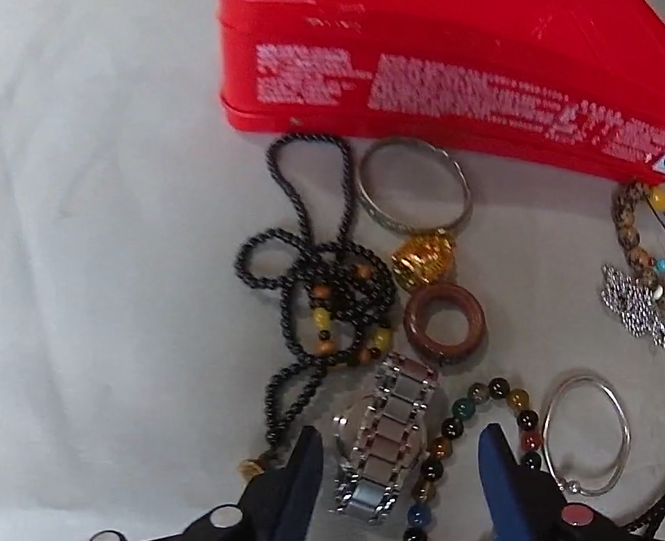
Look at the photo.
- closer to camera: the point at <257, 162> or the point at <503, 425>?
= point at <503, 425>
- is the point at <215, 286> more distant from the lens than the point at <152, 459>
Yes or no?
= Yes
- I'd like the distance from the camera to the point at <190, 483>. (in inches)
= 4.5
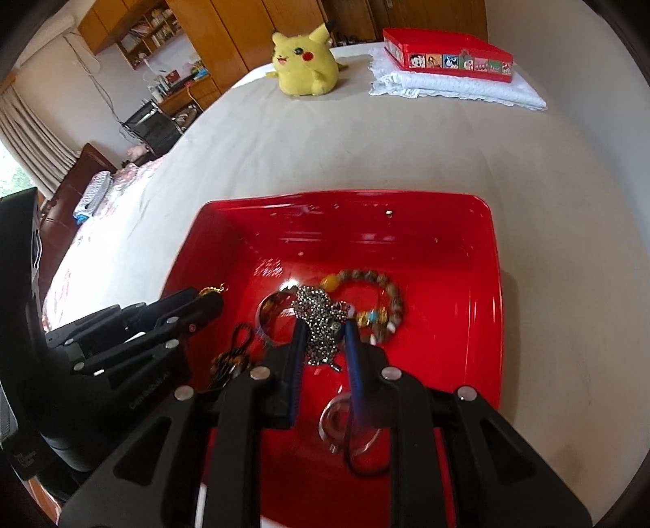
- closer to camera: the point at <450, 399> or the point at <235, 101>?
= point at <450, 399>
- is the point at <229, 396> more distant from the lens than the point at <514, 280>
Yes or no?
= No
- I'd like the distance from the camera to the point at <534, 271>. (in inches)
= 6.5
